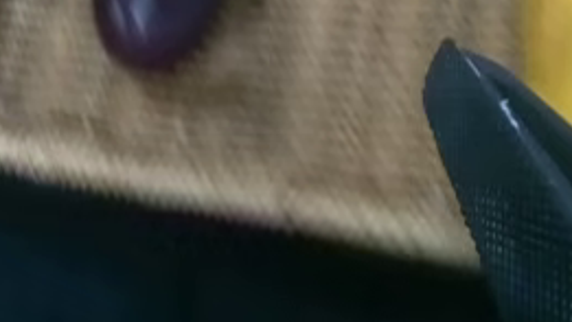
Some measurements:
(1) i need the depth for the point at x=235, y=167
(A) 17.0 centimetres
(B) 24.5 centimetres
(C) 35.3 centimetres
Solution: B
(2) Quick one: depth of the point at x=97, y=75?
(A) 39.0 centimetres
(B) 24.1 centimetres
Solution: B
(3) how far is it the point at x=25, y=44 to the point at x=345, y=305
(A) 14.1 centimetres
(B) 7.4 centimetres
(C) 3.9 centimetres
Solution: A
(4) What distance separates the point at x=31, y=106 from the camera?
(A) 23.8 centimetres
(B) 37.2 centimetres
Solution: A
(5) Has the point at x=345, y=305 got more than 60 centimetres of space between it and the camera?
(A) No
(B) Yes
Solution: A
